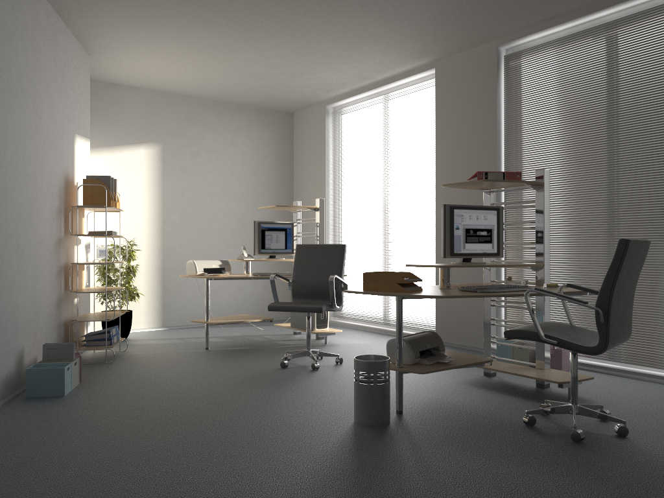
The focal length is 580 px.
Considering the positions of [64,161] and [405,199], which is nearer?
[64,161]

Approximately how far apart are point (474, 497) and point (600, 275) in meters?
3.03

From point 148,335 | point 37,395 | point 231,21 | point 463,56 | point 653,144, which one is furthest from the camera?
point 148,335

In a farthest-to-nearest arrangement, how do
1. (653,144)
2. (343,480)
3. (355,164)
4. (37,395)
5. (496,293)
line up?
(355,164), (653,144), (37,395), (496,293), (343,480)

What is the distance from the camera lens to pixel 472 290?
11.5ft

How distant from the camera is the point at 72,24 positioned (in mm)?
5088

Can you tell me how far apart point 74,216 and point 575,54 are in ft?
15.1

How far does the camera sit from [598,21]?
481 centimetres

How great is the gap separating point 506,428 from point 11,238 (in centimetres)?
338

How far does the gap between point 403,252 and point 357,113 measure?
6.39ft

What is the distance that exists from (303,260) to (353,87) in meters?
2.80

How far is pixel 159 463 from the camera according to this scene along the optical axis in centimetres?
267

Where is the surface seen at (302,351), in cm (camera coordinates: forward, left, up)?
(504, 26, -90)

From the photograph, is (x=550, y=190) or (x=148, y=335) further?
(x=148, y=335)

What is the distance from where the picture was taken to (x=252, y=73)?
6.51m

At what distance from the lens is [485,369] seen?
14.8 ft

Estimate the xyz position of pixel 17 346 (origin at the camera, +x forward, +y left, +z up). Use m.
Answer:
(3.99, 2.18, -0.68)

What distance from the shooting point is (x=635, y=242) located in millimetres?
2920

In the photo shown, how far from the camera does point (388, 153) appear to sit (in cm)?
698

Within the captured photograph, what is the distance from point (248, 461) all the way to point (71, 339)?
3260 mm

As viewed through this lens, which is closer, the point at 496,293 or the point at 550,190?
the point at 496,293

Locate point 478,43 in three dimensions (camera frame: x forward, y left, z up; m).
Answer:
(5.58, -1.42, 1.99)

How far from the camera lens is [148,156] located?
712cm
